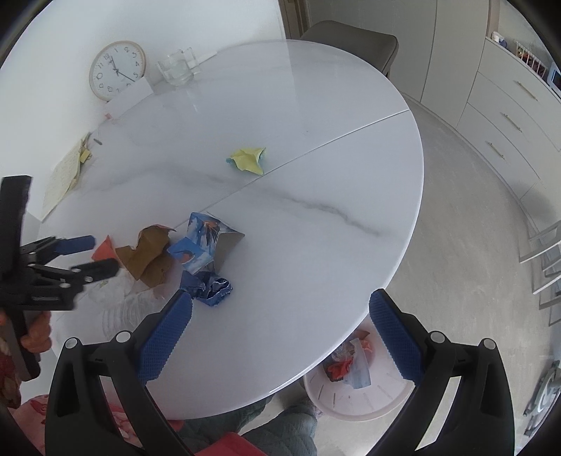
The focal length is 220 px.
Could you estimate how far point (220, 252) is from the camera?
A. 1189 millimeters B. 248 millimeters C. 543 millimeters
B. 248 millimeters
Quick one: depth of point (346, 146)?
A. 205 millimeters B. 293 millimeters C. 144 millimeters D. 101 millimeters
B. 293 millimeters
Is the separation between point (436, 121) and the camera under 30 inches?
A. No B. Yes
A. No
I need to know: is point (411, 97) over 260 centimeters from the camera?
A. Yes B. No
B. No
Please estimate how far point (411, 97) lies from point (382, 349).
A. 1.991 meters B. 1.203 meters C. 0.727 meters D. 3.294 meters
A. 1.991 meters
